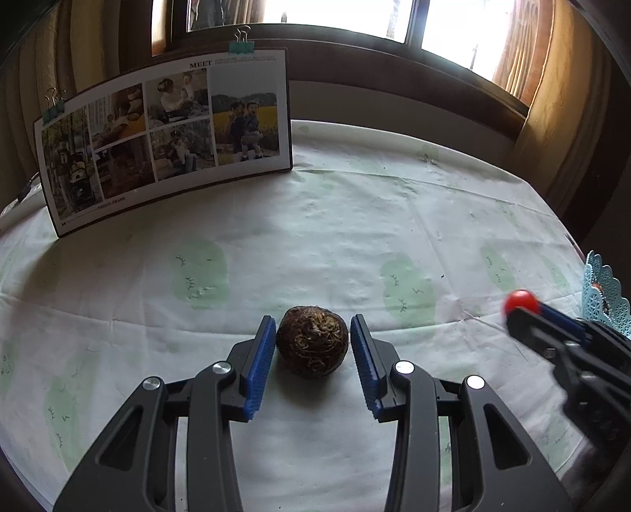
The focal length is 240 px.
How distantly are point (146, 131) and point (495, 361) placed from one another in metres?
0.355

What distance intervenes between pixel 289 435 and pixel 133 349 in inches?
4.17

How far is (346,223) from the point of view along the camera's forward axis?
206 mm

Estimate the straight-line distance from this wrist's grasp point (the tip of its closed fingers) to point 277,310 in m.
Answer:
0.027

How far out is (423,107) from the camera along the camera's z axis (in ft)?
1.740

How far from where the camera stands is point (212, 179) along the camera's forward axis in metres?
0.223

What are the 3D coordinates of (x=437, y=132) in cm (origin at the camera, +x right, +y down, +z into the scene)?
(37.3, -38.4, 58.3)

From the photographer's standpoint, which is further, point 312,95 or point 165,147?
point 312,95

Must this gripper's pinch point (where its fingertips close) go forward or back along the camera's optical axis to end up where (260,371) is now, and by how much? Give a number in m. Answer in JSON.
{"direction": "back", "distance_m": 0.048}

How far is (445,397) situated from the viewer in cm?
6.3

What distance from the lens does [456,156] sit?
13.44 inches

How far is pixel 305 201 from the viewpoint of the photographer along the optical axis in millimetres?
221

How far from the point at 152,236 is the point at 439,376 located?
0.791ft

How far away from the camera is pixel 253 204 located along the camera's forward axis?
21.1 cm

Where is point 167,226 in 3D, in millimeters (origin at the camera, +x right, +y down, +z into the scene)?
(-127, -30, 183)

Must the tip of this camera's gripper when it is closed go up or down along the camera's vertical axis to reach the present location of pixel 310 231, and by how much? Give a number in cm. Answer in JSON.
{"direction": "up", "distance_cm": 5.8}

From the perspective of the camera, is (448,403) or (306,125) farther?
(306,125)

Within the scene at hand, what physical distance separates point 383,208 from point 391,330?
0.129m

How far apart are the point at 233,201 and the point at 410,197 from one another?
0.186 metres

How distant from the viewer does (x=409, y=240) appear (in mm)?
203

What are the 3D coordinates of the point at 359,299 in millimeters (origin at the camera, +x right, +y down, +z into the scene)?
(31, 26, 158)

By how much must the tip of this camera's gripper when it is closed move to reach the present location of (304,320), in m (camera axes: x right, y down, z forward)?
(-0.004, -0.005, -0.015)

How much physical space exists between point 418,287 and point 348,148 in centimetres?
22.2

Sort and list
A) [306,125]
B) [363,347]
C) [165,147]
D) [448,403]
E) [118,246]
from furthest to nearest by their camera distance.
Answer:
[306,125] → [165,147] → [118,246] → [363,347] → [448,403]

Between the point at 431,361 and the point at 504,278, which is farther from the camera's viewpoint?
the point at 504,278

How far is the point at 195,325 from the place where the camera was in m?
0.133

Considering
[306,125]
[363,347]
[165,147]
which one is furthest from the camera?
[306,125]
